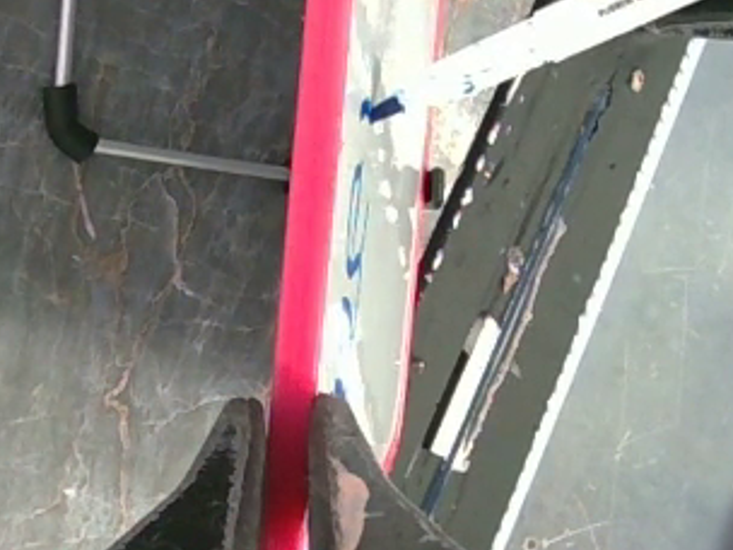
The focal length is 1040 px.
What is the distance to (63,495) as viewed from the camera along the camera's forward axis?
343mm

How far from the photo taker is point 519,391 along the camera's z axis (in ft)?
1.695

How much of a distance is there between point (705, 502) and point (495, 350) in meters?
0.248

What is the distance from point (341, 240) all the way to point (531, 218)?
14.62 inches

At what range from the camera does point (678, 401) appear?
2.067ft

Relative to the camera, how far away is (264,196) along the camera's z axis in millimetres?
392

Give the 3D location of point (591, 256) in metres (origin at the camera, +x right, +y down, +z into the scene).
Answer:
(0.116, -0.009, 0.550)

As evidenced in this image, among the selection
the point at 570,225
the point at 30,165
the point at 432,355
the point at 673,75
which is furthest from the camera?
the point at 673,75

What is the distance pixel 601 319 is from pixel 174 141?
286 mm

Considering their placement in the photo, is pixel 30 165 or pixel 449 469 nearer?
pixel 30 165

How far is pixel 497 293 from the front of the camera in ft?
1.636

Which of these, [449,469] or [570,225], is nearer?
[449,469]

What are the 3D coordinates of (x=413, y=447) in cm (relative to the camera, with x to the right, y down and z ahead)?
(2.0, 7.8, 47.2)

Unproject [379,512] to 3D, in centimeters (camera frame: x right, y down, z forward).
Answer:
(0.1, 2.3, 10.0)

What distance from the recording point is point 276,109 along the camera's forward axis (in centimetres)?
39.2

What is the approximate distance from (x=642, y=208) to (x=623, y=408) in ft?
0.364

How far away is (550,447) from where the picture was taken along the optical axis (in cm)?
54.2

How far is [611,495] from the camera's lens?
58.7cm

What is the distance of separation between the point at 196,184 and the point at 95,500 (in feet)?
0.380

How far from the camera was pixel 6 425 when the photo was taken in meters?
0.326

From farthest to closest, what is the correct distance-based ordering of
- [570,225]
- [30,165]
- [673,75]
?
[673,75]
[570,225]
[30,165]

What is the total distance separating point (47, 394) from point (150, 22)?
12.9 centimetres
